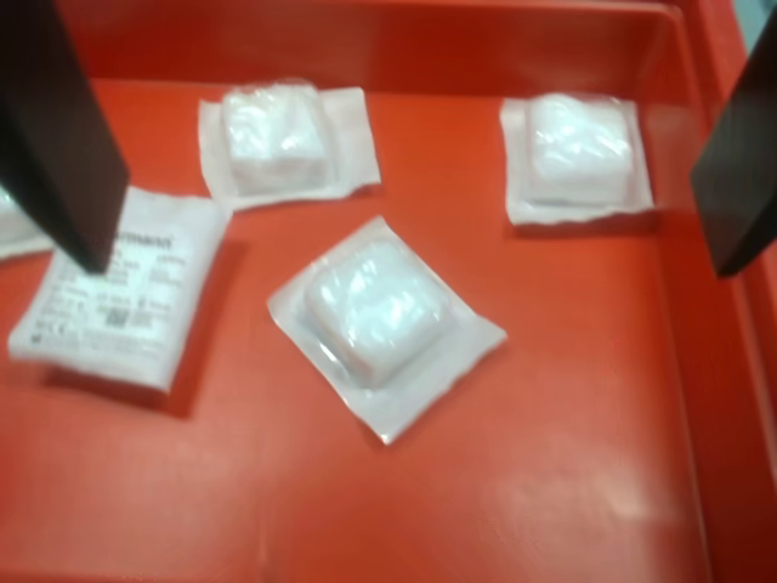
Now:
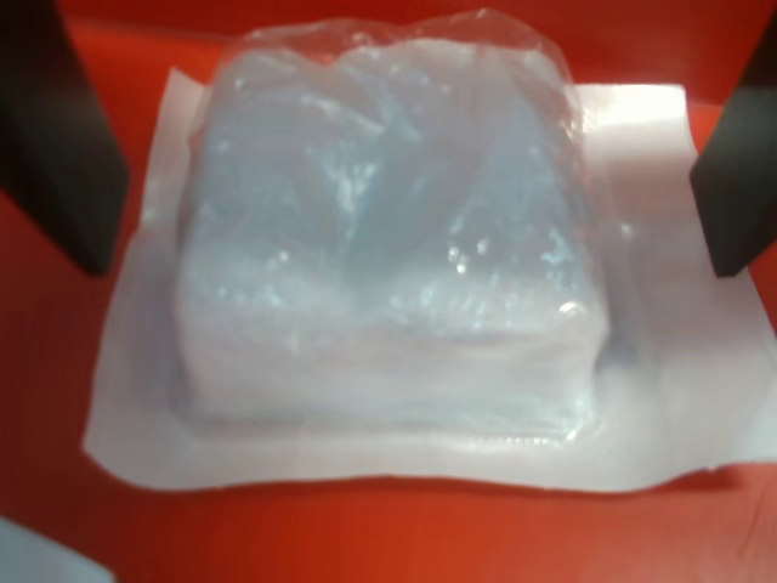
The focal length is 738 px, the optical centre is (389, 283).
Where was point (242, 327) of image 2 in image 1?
[245, 164]
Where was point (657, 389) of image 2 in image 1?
[349, 171]
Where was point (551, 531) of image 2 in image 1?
[326, 207]
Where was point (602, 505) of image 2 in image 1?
[338, 200]
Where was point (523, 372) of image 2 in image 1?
[312, 168]
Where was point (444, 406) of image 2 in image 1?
[296, 180]
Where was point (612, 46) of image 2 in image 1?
[336, 78]
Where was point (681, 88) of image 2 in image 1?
[361, 88]
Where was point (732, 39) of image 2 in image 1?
[369, 73]
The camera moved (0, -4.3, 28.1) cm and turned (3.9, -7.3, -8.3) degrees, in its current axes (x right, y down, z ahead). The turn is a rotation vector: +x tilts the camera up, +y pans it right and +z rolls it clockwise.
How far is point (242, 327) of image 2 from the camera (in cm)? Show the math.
Same point in image 1: (245, 164)
Lens distortion: small
With the camera's turn undone = (245, 164) rotated by (-3.9, 7.3, 8.3) degrees = (356, 204)
Disparity in y = 204 − 327 = -123 px
Pixels from centre = 204 − 283 = -79 px
Depth = (focal length × move down − pixels from centre × move ahead) / disparity = (738 × (-4.3) − (-79) × 28.1) / (-123) = (-3173.4 − (-2219.9)) / (-123) = -953.5 / (-123) = 7.8 cm
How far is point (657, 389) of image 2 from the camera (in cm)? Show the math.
Same point in image 1: (349, 171)
Lens distortion: small
With the camera's turn undone = (349, 171) rotated by (-3.9, 7.3, 8.3) degrees = (456, 224)
Disparity in x = 456 − 657 = -201 px
Pixels from centre = 456 − 389 = 67 px
Depth = (focal length × move right − pixels from centre × move ahead) / disparity = (738 × 0 − 67 × 28.1) / (-201) = (0 − 1882.7) / (-201) = -1882.7 / (-201) = 9.4 cm
